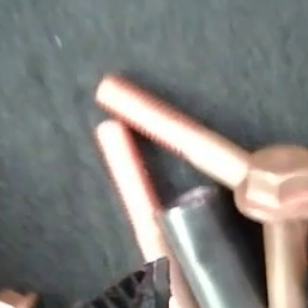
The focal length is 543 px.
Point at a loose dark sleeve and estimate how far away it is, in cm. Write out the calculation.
Pixel: (211, 257)
Opposite edges: (184, 275), (247, 245)
Size in the image = √((247 - 184)² + (275 - 245)²) = 70 px
True size ≈ 1.9 cm
Distance from the camera = focal length · true size / size in the image = 543 · 1.9 / 70 = 14.7 cm
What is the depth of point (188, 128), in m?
0.14
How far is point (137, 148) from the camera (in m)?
0.16
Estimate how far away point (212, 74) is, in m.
0.14
